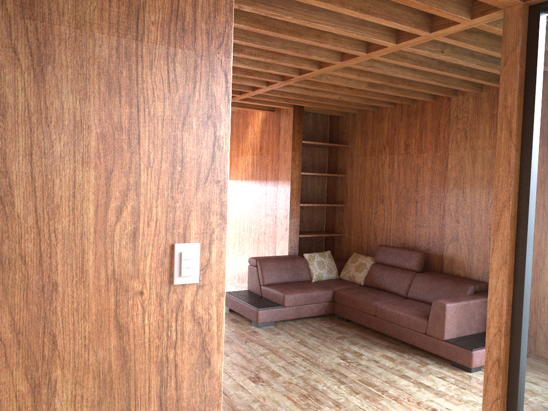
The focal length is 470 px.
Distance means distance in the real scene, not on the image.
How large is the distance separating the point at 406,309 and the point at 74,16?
3.64 meters

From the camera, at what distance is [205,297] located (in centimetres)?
151

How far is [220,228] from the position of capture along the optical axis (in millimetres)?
1521

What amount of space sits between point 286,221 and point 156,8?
442cm

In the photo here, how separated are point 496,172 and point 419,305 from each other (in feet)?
7.16

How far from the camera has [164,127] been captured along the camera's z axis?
141cm

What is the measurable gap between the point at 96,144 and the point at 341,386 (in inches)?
101

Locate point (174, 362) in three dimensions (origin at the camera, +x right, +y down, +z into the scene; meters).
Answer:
(-0.33, 0.48, 1.47)

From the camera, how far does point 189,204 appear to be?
1.46 m

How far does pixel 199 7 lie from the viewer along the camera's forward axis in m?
1.44

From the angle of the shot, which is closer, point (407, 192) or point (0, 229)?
point (0, 229)

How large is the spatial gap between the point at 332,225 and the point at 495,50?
351 centimetres

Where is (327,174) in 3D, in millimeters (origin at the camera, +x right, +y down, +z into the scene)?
(573, -424, 5910)

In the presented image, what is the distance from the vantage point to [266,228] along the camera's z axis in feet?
20.1

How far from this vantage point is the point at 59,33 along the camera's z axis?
1.25m

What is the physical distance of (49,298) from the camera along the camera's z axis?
1.27 meters

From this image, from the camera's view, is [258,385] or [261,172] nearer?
[258,385]

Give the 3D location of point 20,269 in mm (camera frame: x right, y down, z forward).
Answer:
(-679, 160, 1231)

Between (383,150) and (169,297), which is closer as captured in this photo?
(169,297)

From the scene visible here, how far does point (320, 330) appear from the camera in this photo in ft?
14.8

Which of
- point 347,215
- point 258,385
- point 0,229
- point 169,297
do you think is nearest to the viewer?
point 0,229

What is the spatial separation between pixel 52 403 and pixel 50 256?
40cm

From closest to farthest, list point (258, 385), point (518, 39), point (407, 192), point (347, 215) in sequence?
1. point (518, 39)
2. point (258, 385)
3. point (407, 192)
4. point (347, 215)
